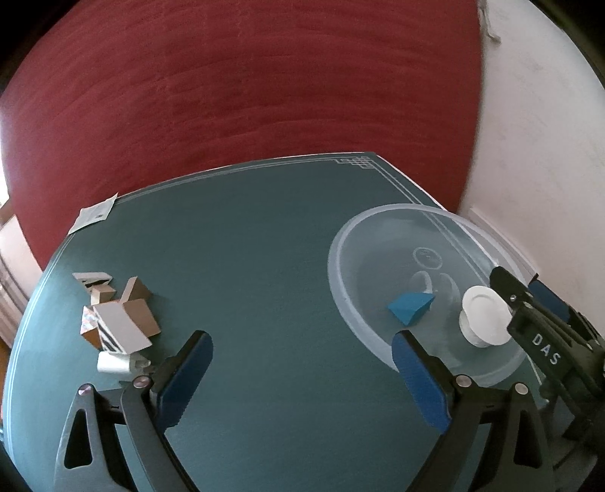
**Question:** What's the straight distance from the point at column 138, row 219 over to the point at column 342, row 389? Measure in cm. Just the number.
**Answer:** 40.2

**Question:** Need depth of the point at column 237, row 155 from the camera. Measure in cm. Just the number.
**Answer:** 48.7

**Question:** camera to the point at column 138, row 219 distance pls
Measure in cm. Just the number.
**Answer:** 32.9

